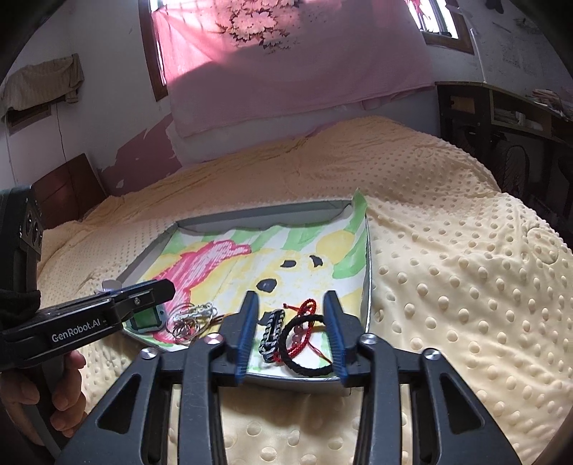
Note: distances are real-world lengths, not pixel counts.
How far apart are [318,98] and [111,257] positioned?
0.961 metres

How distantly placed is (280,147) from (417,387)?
38.49 inches

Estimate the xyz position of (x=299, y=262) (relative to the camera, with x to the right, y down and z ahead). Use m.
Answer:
(0.012, 0.024, 0.249)

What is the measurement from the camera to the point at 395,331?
14.5 centimetres

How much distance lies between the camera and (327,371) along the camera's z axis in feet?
0.402

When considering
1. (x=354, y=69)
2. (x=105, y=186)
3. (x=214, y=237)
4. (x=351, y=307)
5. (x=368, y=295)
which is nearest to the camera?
(x=368, y=295)

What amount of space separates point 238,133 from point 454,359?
1127 millimetres

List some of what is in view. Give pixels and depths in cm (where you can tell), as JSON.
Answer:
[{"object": "red cord bracelet", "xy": [299, 340]}, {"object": "black-and-white woven band", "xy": [271, 334]}, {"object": "dotted cream bedspread", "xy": [448, 268], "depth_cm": 15.0}, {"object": "shallow grey tray", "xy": [367, 286], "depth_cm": 15.9}, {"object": "black braided bracelet", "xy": [304, 365]}]

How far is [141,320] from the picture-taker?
0.610 ft

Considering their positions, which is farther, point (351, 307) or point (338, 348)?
point (351, 307)

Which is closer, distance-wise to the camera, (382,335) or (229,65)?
(382,335)

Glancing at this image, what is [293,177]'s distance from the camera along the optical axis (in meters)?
0.663

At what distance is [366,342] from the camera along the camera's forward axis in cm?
7.1

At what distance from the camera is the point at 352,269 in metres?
0.204

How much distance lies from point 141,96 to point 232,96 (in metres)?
0.623

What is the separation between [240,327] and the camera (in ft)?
0.278

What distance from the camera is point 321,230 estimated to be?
0.292m

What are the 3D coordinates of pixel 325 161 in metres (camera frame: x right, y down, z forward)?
(0.113, -0.244, 0.636)
